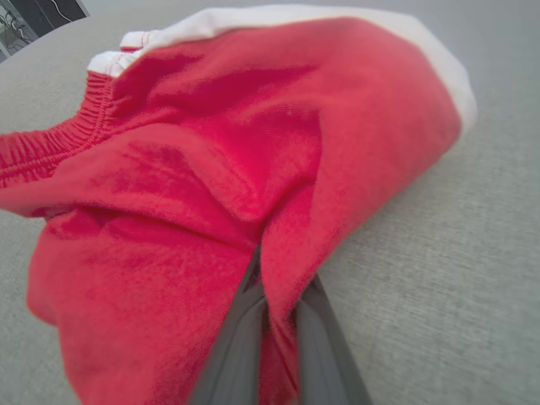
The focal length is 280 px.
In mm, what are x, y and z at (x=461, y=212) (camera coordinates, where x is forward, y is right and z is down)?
(107, 75, 4)

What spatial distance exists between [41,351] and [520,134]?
0.798 feet

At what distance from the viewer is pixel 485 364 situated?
78 mm

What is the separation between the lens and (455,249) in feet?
0.326

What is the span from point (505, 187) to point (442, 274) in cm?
4.8

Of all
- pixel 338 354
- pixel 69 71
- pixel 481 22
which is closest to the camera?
pixel 338 354

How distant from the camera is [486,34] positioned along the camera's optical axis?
17.5 cm

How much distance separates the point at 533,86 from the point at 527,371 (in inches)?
5.51

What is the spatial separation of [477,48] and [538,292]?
0.152 m

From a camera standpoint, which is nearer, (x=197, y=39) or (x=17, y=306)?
(x=197, y=39)

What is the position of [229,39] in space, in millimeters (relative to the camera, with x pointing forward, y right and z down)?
(113, -16, -64)

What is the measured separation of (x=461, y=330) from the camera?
85 mm

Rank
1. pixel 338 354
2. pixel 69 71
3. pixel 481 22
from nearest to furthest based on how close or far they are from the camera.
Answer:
1. pixel 338 354
2. pixel 481 22
3. pixel 69 71

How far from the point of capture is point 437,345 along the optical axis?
0.084m

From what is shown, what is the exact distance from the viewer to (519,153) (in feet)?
0.381

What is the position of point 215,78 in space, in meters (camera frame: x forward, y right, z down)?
(0.113, -0.021, -0.049)

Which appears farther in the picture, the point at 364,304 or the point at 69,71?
the point at 69,71

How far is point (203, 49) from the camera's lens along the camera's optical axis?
115 millimetres

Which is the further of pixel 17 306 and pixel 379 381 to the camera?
pixel 17 306

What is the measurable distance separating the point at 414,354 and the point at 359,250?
40 millimetres

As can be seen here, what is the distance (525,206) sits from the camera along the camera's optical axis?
102mm

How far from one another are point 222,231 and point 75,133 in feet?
0.310

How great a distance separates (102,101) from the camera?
13.6 cm
